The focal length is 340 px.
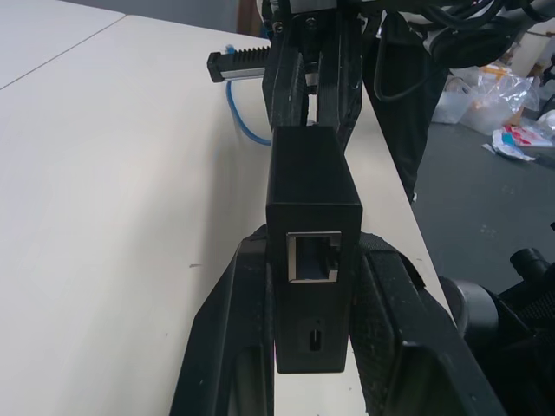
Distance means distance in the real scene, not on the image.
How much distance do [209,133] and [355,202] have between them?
278 millimetres

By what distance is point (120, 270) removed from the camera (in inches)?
7.82

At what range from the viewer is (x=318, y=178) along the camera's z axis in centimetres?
7.6

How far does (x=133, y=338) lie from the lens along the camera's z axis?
6.72 inches

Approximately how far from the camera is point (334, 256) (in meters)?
0.073

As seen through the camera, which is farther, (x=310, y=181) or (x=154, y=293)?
(x=154, y=293)

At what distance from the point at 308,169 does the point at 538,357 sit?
13.60 inches

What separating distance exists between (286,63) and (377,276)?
9.7cm

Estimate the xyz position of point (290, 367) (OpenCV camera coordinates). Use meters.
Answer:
(0.003, 0.041, 0.088)

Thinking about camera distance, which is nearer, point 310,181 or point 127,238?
point 310,181

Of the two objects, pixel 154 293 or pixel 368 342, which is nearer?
pixel 368 342

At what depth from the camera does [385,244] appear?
0.255ft

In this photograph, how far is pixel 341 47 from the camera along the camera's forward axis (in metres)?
0.129

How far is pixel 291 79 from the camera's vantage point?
0.418 feet

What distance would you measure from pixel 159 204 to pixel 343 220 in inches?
7.98

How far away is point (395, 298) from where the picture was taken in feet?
0.208

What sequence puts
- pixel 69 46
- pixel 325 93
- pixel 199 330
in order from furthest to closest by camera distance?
pixel 69 46 → pixel 325 93 → pixel 199 330

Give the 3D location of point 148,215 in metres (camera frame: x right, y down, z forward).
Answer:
(-0.089, 0.004, 0.237)

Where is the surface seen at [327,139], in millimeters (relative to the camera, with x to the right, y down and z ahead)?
(13, -19, 93)

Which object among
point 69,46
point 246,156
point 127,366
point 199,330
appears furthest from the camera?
point 69,46

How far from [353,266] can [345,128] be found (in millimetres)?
60

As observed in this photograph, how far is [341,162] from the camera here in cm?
8.4

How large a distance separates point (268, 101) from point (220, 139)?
200 millimetres
